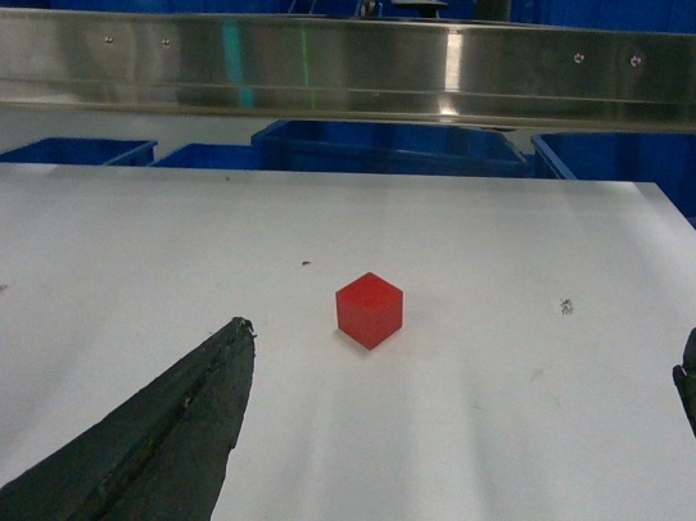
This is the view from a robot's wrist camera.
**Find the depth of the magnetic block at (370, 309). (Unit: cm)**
35.7

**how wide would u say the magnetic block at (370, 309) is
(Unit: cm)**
5.3

